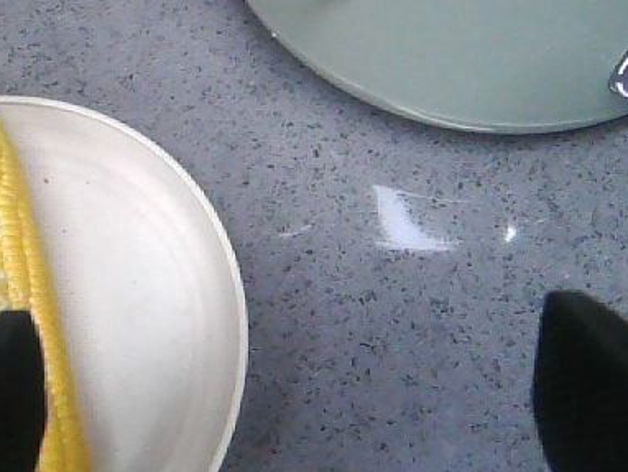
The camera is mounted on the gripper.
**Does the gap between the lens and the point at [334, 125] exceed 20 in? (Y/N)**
N

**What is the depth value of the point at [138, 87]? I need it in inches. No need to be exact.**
14 in or so.

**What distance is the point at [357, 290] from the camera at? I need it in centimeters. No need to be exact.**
That's 33 cm.

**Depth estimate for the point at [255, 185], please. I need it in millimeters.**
It's roughly 345 mm from the lens.

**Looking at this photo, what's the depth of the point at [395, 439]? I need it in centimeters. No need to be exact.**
That's 31 cm.

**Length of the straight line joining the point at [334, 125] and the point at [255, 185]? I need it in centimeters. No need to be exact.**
They're about 4 cm apart.

